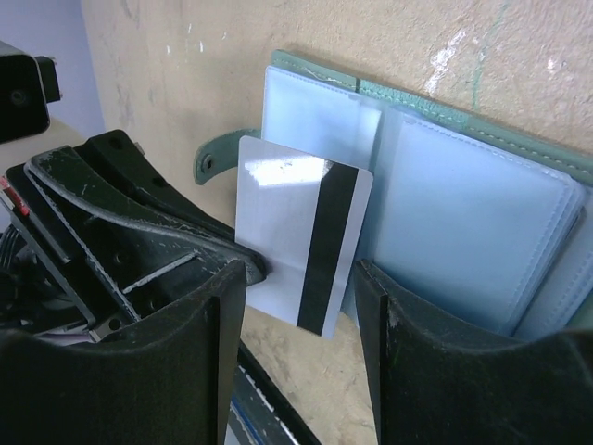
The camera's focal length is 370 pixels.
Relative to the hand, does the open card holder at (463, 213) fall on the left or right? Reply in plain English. The lateral correction needed for the open card holder at (463, 213) is to the right.
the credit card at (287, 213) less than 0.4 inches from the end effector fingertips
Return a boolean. false
